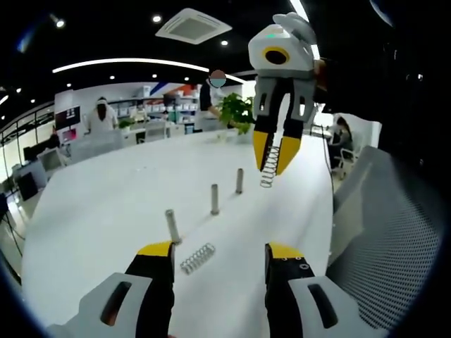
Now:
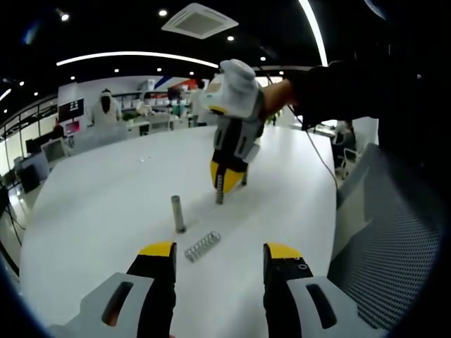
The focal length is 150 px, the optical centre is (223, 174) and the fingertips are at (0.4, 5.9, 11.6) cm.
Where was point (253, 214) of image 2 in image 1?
[249, 222]
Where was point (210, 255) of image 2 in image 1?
[205, 267]
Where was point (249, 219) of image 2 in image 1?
[246, 227]
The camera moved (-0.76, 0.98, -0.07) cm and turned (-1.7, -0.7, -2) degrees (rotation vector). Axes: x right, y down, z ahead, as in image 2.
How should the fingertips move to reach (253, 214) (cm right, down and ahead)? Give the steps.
In image 1: (249, 222)
Lens distortion: small
Without the rotation = (249, 222) rotated by (1.7, 0.7, 2) degrees = (249, 218)
Shift in x = 249 - 253 = -4 px, too small to triangulate
Estimated depth: about 25.0 cm
Right of the camera: about 5.2 cm
Down from the camera: about 6.9 cm
Offset = (right, down, depth) - fingertips = (5.2, 6.9, 25.0) - (0.4, 5.9, 11.6) = (4.8, 1.0, 13.4) cm
Is that point where the fingertips would close? no
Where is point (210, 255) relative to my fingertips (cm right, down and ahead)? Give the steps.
In image 1: (205, 267)
Lens distortion: too large to triangulate
Estimated depth: about 16.9 cm
Right of the camera: about -1.6 cm
Down from the camera: about 10.3 cm
Offset = (right, down, depth) - fingertips = (-1.6, 10.3, 16.9) - (0.4, 5.9, 11.6) = (-2.0, 4.4, 5.3) cm
Is that point where the fingertips would close? no
